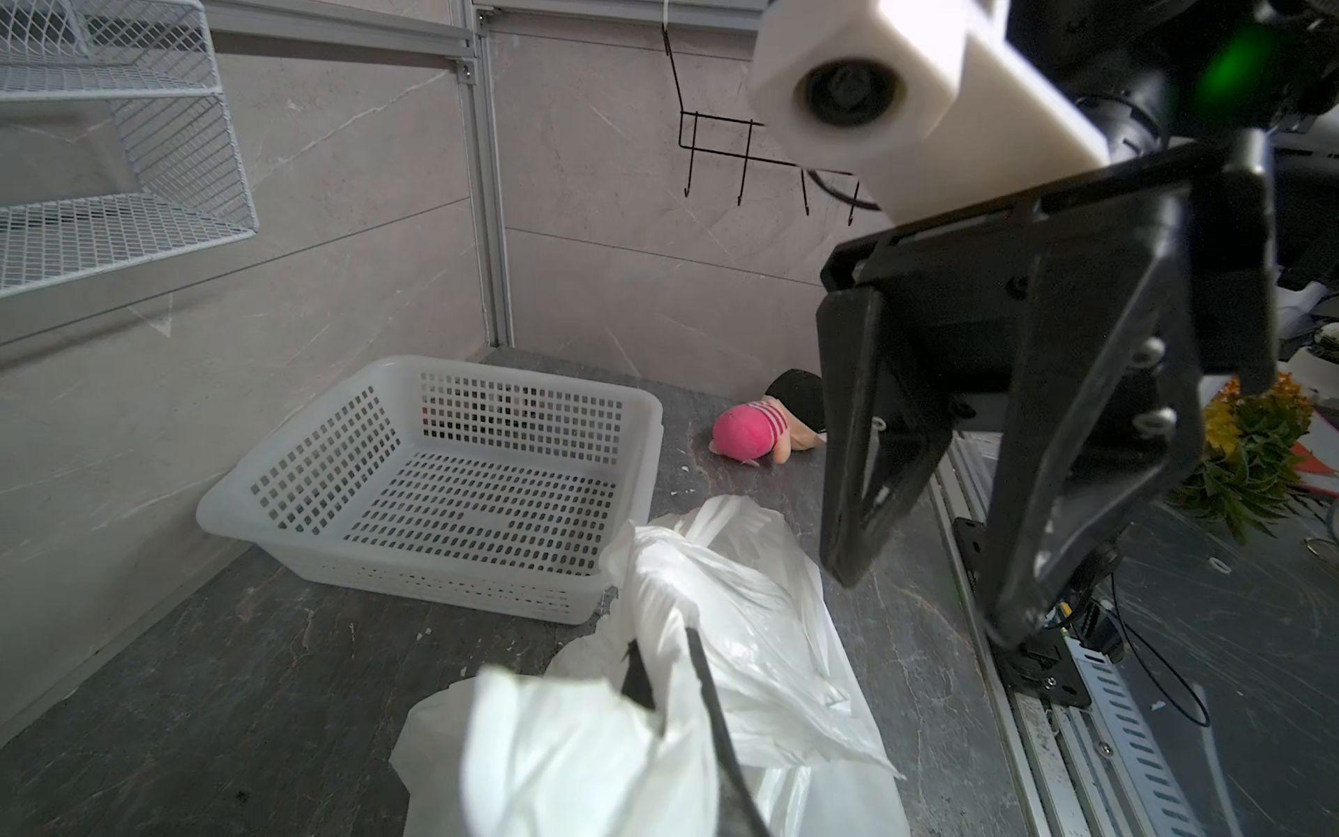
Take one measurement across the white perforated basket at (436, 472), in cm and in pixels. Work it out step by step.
Physical size ≈ 37.1 cm
Opposite edges: (255, 447), (648, 514)
Apparent size = sqrt((648 - 255)^2 + (514 - 447)^2) = 399 px
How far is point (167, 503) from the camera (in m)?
0.425
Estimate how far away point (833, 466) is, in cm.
13.7
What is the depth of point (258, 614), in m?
0.411
